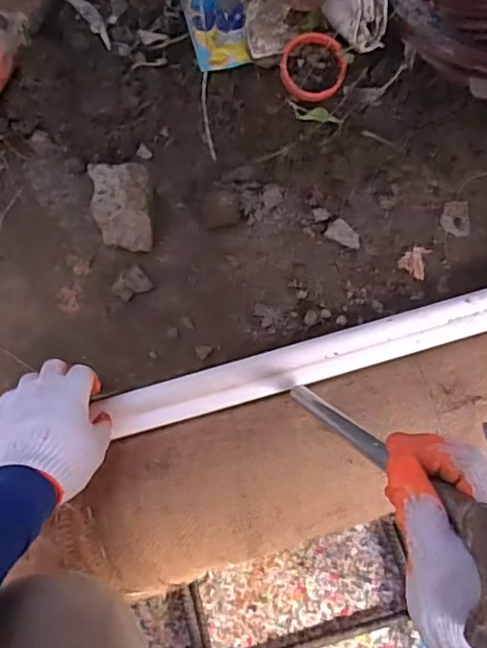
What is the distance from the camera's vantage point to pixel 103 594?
47.5 cm

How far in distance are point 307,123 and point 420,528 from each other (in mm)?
498

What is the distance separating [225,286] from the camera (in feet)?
2.205

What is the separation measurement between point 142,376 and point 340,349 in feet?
0.724

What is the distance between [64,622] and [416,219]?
54.6cm

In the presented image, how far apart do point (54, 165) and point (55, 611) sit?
0.506m

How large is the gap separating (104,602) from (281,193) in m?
0.467

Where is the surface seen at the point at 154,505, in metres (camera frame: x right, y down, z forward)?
(-0.093, 0.189, 0.610)

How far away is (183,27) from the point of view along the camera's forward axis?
2.391 feet

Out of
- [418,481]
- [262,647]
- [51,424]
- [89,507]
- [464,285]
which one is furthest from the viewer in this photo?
[262,647]

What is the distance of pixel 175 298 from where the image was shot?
2.205 feet

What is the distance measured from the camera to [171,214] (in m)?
0.699

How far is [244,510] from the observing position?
0.609m

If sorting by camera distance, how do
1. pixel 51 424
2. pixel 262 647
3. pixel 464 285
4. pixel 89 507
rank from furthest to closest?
pixel 262 647 → pixel 464 285 → pixel 89 507 → pixel 51 424

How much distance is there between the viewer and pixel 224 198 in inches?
26.03

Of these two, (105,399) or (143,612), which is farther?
(143,612)

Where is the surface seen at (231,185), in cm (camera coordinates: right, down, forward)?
(-1.4, -16.7, 70.0)

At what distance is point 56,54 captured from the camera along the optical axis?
71.3 cm

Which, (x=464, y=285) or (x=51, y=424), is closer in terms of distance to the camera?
(x=51, y=424)

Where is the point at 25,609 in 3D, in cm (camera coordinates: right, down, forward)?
(-16.3, 21.4, 44.0)

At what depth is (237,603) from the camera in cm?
76.4

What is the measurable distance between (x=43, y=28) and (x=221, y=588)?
2.452 ft

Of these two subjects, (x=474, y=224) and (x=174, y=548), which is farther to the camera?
(x=474, y=224)
